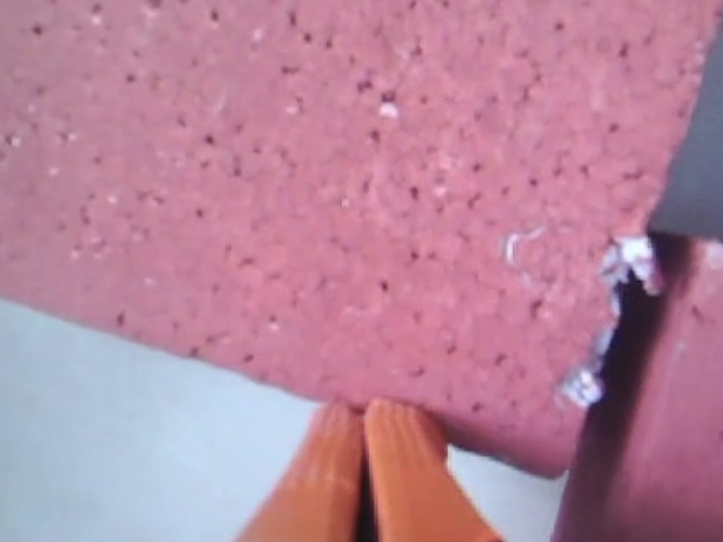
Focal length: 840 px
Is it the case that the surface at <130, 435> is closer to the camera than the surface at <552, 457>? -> nope
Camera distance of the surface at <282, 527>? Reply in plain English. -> In camera coordinates, the surface at <282, 527> has a depth of 0.084 meters.
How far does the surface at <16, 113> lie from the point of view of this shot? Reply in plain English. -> The distance from the camera to the surface at <16, 113> is 0.119 meters.
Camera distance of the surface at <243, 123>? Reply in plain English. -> In camera coordinates, the surface at <243, 123> has a depth of 0.115 meters.
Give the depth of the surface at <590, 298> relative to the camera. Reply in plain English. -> The depth at the surface at <590, 298> is 0.112 meters.
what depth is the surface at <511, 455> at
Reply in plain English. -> The estimated depth of the surface at <511, 455> from the camera is 0.117 meters.
